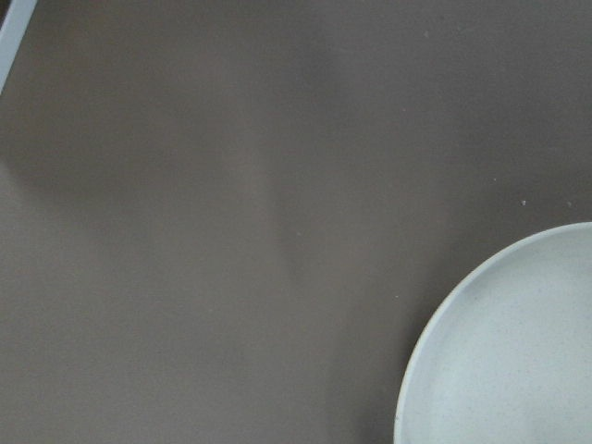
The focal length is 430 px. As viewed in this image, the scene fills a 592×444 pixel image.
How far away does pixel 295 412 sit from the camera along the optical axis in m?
0.224

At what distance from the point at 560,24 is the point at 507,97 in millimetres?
50

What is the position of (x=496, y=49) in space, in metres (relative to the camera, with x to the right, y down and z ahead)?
(0.106, -0.093, 0.229)

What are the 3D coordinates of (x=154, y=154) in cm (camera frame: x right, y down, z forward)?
(-7.3, -3.6, 22.3)

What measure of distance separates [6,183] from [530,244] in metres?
0.266

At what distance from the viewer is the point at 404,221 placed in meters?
0.226

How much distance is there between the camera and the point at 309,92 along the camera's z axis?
0.225 metres

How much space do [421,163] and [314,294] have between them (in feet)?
0.292

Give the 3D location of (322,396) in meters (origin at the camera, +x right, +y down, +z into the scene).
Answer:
(0.013, 0.090, 0.224)

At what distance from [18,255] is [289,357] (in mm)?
149

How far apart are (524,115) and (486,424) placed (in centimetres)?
16.3

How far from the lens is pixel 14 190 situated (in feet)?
0.723

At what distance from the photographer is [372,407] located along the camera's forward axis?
22.5 cm

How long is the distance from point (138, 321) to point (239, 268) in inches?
2.29

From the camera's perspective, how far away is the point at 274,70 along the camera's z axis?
225 millimetres

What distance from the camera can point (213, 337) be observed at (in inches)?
8.76

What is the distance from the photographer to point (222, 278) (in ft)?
0.732

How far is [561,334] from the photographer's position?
22.2 centimetres
